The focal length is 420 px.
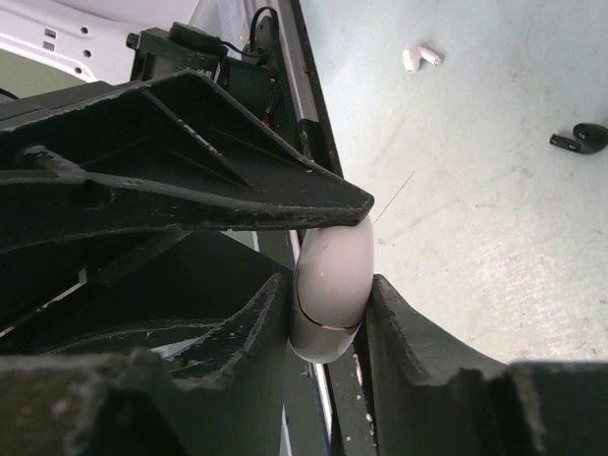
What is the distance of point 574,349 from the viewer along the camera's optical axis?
0.214 metres

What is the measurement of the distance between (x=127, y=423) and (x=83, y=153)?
10.4 cm

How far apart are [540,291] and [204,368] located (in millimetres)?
219

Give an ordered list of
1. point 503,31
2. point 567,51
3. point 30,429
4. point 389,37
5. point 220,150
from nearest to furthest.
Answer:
point 30,429, point 220,150, point 567,51, point 503,31, point 389,37

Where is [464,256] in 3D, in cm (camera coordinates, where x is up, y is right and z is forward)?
(-1.9, 10.5, 27.2)

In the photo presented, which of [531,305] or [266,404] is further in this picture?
[531,305]

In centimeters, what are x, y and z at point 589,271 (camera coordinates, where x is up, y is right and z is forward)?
(-2.3, 14.9, 21.0)

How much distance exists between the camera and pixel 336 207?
0.425 ft

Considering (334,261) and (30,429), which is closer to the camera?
(30,429)

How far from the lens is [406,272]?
0.313 m

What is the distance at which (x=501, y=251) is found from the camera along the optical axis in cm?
25.1

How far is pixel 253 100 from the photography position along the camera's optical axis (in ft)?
1.477

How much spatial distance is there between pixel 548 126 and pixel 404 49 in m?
0.139

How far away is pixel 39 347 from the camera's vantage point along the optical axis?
0.430 feet

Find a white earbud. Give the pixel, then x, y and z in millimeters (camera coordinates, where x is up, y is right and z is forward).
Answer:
[412, 58], at (126, 80, 309)

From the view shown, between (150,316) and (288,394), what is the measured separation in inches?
12.07

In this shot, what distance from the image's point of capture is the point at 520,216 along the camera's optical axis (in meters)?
0.243

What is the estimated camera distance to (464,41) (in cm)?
28.2
